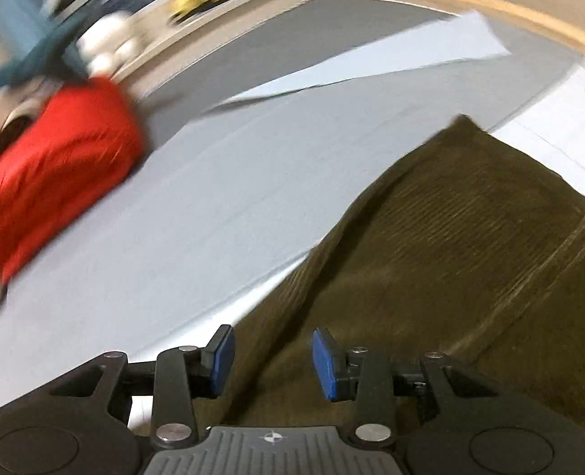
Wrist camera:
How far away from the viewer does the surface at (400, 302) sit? 28.4cm
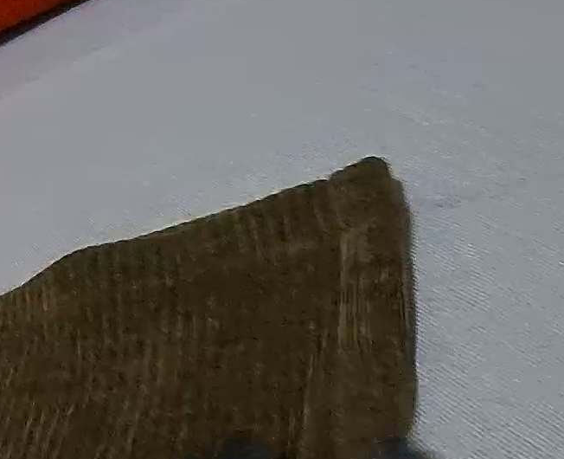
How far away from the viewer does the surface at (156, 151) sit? 29.1cm
